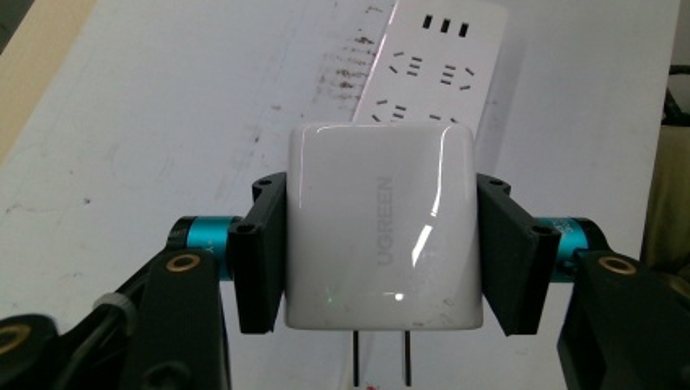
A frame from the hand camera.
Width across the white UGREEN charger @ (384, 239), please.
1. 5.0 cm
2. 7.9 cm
1
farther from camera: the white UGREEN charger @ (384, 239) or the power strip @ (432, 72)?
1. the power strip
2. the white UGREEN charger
1
